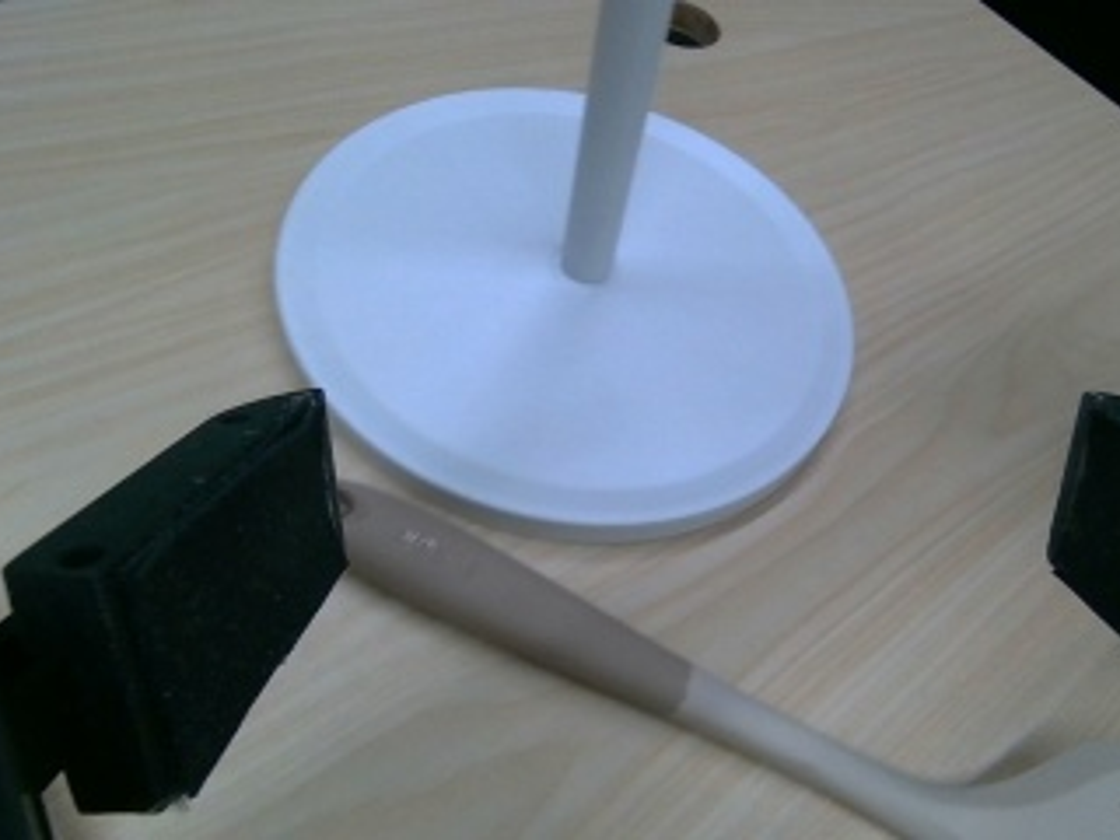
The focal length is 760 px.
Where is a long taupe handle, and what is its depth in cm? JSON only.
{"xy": [414, 554], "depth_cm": 20.0}
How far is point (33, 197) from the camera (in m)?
0.253
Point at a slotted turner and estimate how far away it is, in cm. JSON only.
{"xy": [1114, 792], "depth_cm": 20.0}
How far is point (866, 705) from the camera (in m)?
0.222
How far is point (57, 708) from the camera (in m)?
0.061
